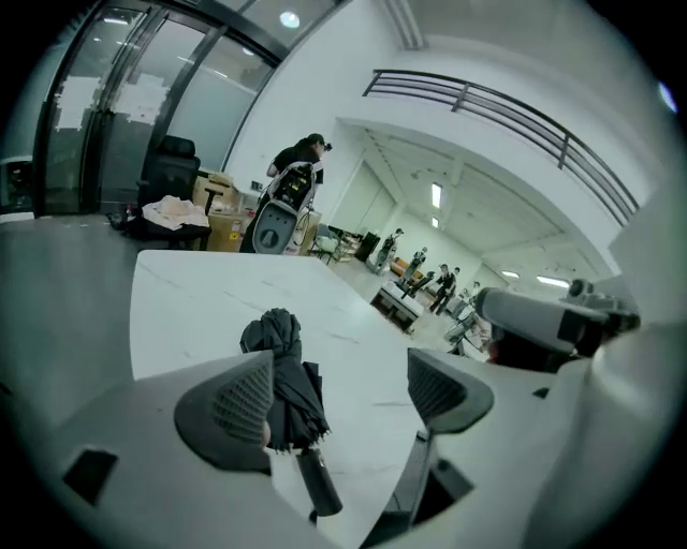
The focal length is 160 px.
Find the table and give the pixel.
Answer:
[215, 299]

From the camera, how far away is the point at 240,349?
0.25 m

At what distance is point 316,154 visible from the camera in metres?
1.25

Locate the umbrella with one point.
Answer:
(286, 375)

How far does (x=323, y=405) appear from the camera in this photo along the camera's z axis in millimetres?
235
